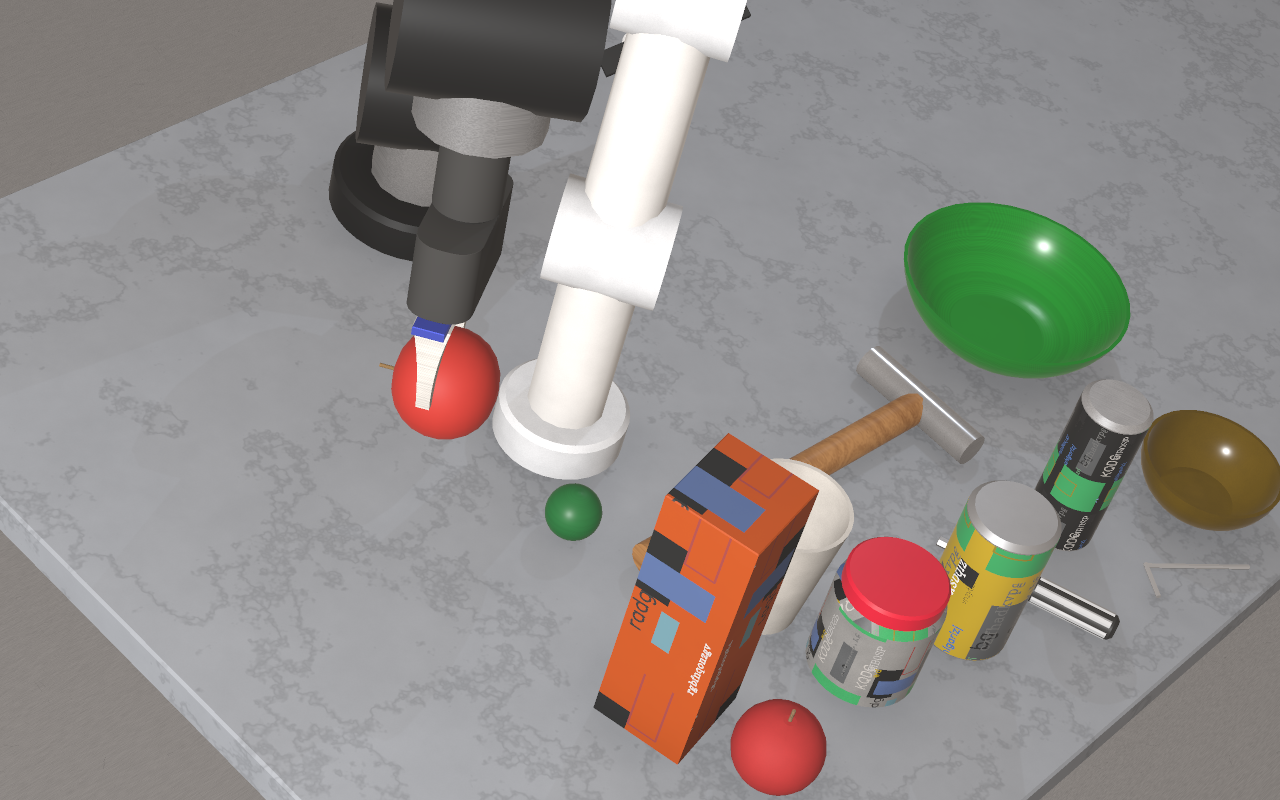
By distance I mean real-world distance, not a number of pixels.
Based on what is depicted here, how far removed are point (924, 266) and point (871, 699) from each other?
446 mm

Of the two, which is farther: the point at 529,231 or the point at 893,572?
the point at 529,231

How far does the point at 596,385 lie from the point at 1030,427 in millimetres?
381

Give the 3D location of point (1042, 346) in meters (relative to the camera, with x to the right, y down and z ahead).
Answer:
(0.320, -0.042, 1.979)

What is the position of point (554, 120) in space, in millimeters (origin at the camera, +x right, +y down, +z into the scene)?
(-70, -230, 2049)

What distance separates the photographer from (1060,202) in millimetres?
2124

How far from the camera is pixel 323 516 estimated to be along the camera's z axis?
169.3 cm

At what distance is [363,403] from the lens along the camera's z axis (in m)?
1.776

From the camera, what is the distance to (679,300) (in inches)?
75.90

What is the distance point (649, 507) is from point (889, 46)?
0.645 m

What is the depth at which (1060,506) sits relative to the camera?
1796 mm

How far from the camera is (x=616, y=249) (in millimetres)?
1632

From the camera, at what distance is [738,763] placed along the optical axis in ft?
5.216

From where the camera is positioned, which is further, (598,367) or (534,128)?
(598,367)

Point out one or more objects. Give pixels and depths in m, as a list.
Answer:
- hex key [1186,566]: 1.842 m
- box [703,596]: 1.512 m

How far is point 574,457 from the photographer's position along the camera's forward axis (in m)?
1.746

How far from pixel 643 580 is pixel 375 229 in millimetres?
460

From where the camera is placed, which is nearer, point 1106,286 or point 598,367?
point 598,367
